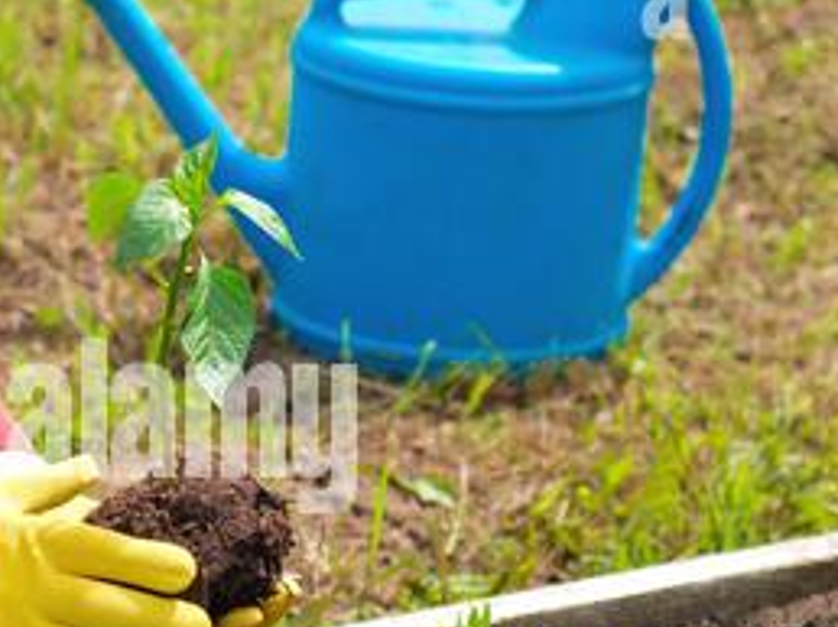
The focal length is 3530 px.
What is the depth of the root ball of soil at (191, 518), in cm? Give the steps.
Edge pixels: (126, 485), (266, 600)
True size ≈ 7.5 cm
Apparent size = √((266 − 126)² + (600 − 485)²) = 181 px
Depth = focal length × true size ÷ apparent size = 3530 × 7.5 ÷ 181 = 146.3 cm
